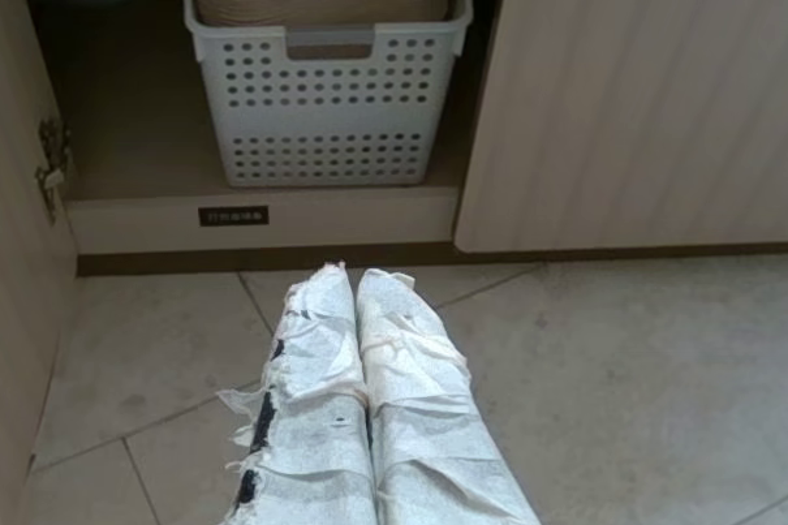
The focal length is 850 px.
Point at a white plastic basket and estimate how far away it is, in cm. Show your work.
Position in the image: (324, 121)
Edge pixels: (208, 92), (460, 52)
Size in the image = sqrt((460 - 208)**2 + (92 - 52)**2) = 255 px
True size ~ 23.9 cm
Depth = focal length * true size / size in the image = 850 * 23.9 / 255 = 79.7 cm
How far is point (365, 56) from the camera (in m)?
0.78
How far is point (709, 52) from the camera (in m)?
0.70
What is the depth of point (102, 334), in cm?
91.0
